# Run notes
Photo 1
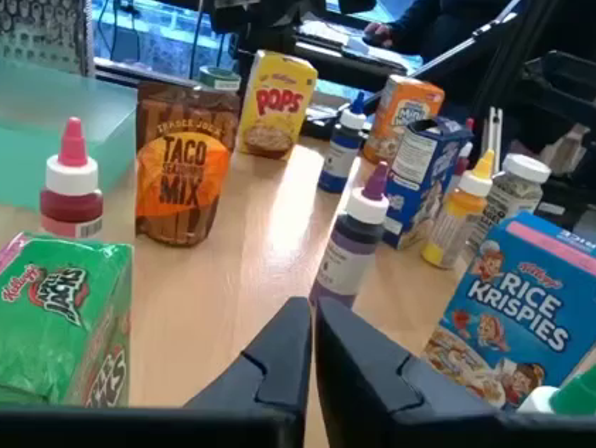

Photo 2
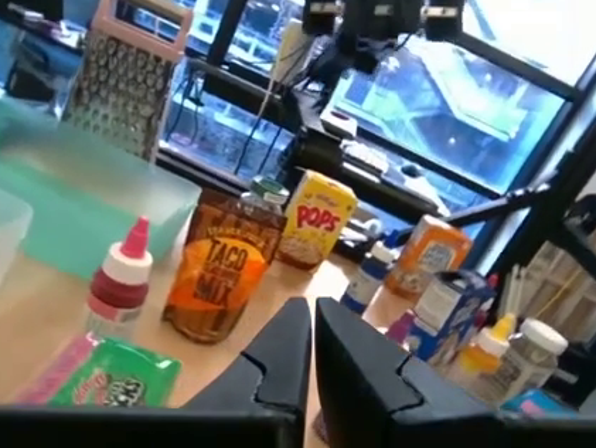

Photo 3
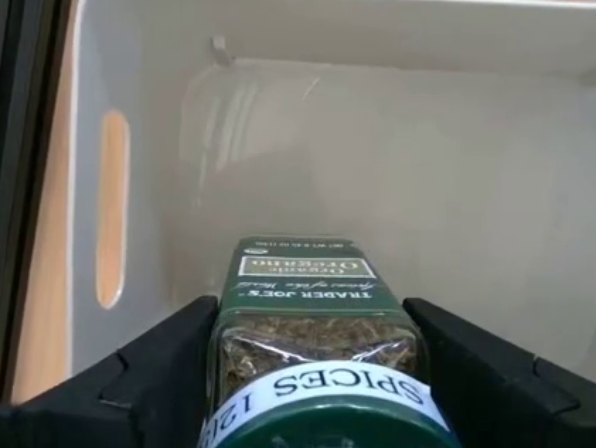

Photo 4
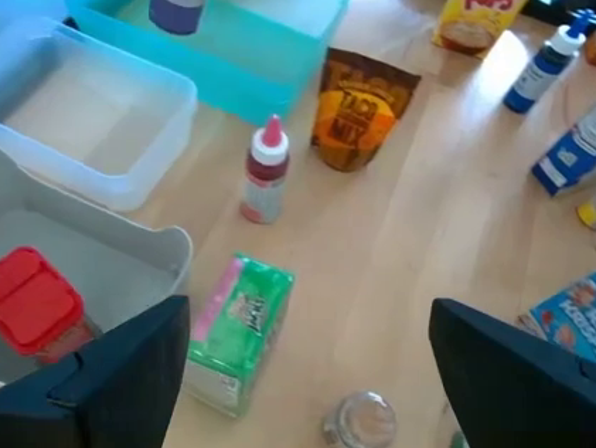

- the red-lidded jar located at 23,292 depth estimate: 27 cm
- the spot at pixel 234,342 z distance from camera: 24 cm
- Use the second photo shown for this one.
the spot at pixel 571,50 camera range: 328 cm
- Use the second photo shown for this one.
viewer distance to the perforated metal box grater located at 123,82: 58 cm
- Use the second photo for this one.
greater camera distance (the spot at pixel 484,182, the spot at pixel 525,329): the spot at pixel 484,182
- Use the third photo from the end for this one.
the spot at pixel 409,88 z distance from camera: 338 cm
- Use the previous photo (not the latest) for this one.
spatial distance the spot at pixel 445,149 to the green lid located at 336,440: 15 cm
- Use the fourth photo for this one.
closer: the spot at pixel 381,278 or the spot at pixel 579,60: the spot at pixel 381,278
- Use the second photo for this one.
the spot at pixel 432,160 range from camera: 351 cm
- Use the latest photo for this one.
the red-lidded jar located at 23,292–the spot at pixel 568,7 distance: 73 cm
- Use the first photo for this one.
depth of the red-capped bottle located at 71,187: 24 cm
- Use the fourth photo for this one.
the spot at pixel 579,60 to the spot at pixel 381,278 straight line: 45 cm
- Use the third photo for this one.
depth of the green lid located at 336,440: 6 cm
